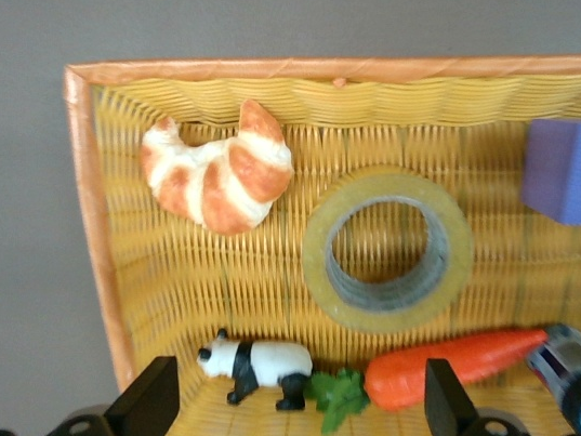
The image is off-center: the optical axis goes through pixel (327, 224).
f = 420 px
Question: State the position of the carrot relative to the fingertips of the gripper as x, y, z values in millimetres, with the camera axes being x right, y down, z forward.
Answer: (62, 53, 154)

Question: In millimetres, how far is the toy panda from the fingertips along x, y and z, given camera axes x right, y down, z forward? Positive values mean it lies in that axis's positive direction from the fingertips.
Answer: (-39, 43, 154)

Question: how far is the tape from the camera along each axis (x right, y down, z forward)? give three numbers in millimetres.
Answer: (52, 55, 294)

